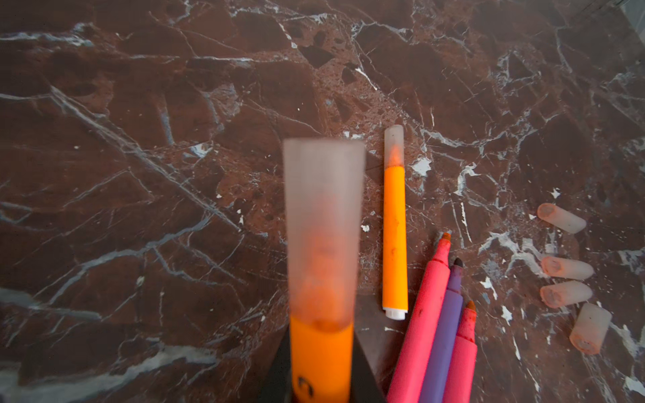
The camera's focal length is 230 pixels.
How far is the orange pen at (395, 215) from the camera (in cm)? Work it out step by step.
True size ≈ 13.3 cm
Opposite edges: (395, 125), (395, 319)
Apparent size = 319 - 125 = 194 px
Depth = focal length * true size / apparent size = 230 * 13.3 / 194 = 15.8 cm
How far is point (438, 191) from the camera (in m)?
0.192
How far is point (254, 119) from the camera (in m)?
0.167
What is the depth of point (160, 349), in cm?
11.5
